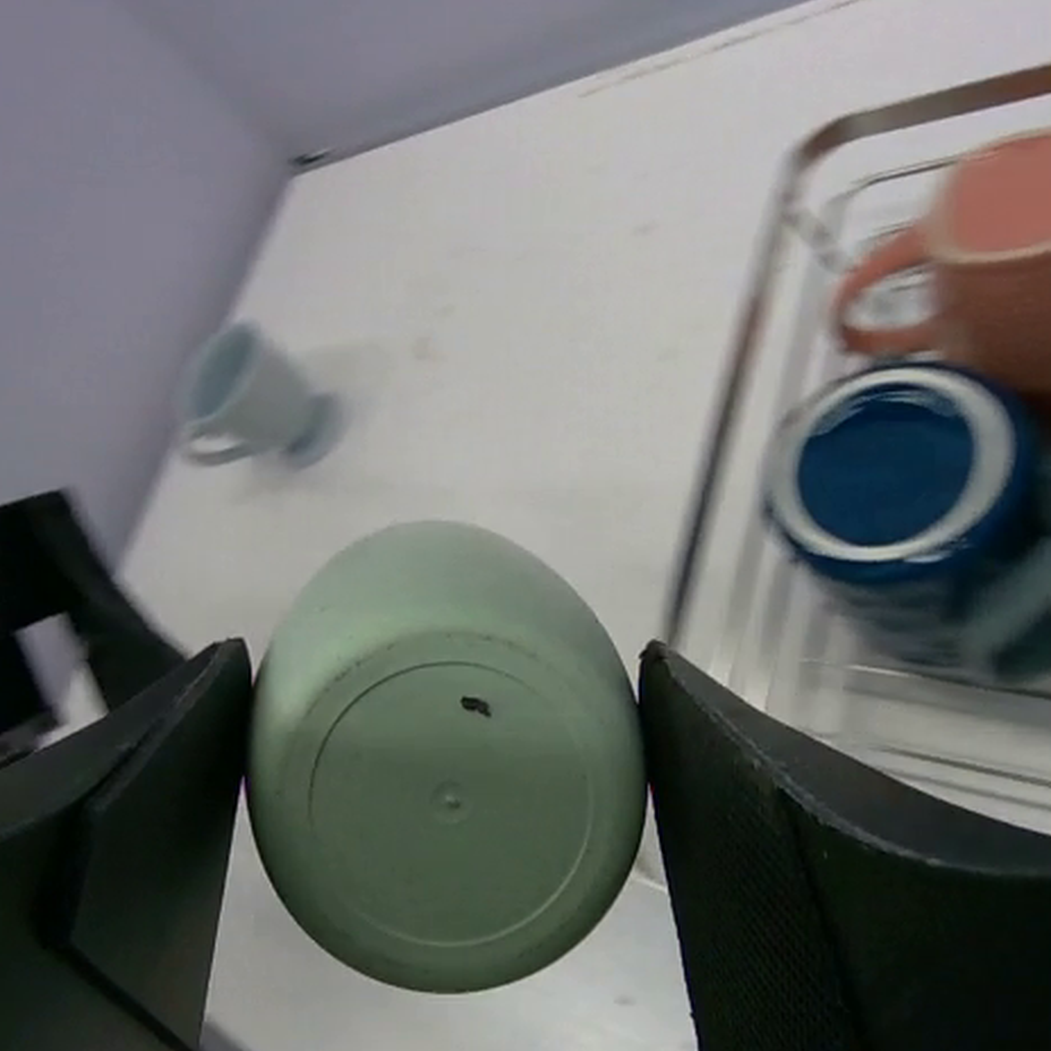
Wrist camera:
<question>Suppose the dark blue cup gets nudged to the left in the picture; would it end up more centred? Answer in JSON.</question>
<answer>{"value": "yes"}</answer>
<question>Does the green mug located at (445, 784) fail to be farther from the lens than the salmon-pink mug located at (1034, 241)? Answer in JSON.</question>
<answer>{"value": "yes"}</answer>
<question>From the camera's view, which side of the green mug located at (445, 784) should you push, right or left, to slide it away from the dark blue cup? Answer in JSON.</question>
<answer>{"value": "right"}</answer>
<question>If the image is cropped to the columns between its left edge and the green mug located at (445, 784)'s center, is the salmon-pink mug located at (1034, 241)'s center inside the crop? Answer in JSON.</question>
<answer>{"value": "no"}</answer>
